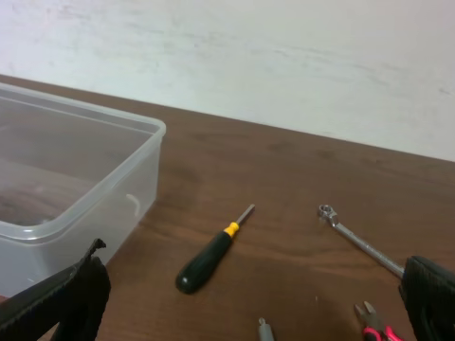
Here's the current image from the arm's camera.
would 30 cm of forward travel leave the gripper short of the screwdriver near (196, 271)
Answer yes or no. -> no
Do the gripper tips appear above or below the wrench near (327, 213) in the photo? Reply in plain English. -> The gripper tips appear below the wrench near (327, 213) in the photo.
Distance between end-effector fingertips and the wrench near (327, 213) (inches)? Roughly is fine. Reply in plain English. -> Straight-line range from the fingertips to the wrench near (327, 213): 12 in.
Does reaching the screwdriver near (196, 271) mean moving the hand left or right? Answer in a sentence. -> With the gripper as reference, the screwdriver near (196, 271) sits to the left.
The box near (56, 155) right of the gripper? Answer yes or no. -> no
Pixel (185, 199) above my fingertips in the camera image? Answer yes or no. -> Yes.
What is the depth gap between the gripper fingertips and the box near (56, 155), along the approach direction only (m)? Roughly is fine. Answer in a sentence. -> Moving straight along its axis, the tool tip reaches the level of the box near (56, 155) after 0.27 m.
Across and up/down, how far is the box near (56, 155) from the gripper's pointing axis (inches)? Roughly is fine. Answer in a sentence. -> Aligning the claw with the box near (56, 155) in the gripper's frame takes 9 in left and 3 in down.
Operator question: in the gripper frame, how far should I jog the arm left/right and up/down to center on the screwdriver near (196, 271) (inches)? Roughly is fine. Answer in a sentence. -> To center the screwdriver near (196, 271) on the tool axis, the gripper moves 2 in left and 5 in down.
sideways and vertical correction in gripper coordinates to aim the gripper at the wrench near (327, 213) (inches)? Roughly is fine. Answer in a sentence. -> The in-plane displacement from the gripper axis to the wrench near (327, 213) amounts to 4 in right and 6 in down.
